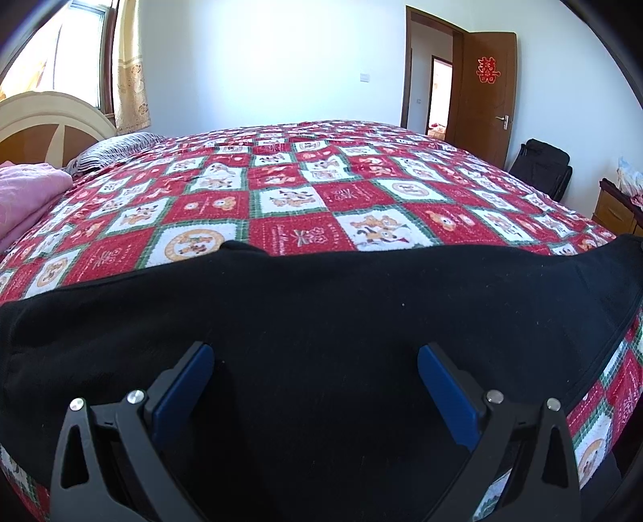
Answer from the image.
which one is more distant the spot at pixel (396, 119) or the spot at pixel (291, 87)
spot at pixel (396, 119)
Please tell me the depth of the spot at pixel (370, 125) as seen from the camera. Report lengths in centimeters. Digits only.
115
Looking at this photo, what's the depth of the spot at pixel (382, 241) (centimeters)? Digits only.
21
